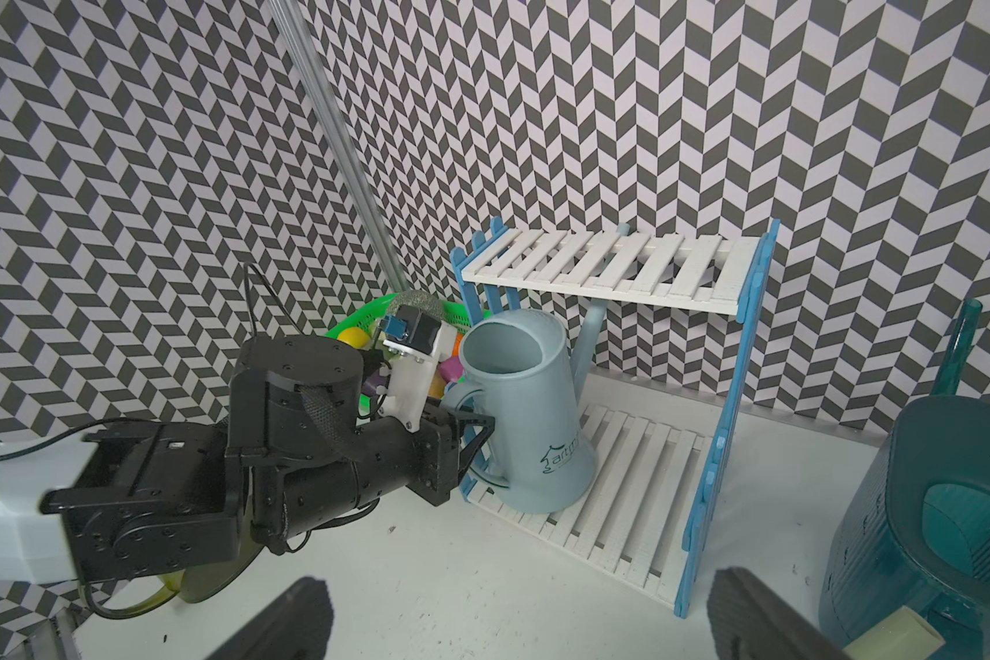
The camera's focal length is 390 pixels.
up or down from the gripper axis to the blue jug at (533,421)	Down
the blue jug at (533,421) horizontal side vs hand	Right
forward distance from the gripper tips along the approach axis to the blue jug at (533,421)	240 millimeters
